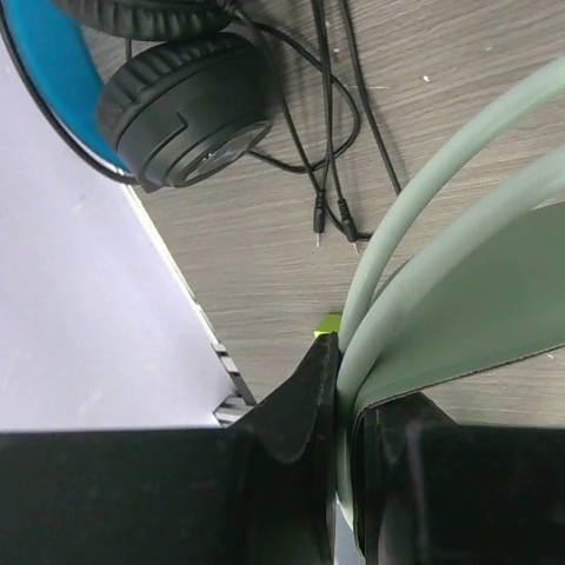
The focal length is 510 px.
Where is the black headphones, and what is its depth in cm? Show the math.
Location: (186, 111)
Endpoints: (97, 101), (255, 45)
Size in pixels = √((255 - 97)² + (101 - 45)²) = 168 px
True size ≈ 8.7 cm
Depth = focal length × true size / size in pixels = 510 × 8.7 / 168 = 26.4 cm
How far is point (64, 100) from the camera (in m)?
0.360
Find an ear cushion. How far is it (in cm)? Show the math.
Location: (168, 61)
Endpoints: (97, 121), (223, 33)
Size in pixels = √((223 - 97)² + (121 - 33)²) = 154 px
True size ≈ 8.0 cm
Depth = focal length × true size / size in pixels = 510 × 8.0 / 154 = 26.5 cm
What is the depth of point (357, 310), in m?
0.109
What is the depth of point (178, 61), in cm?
24.8
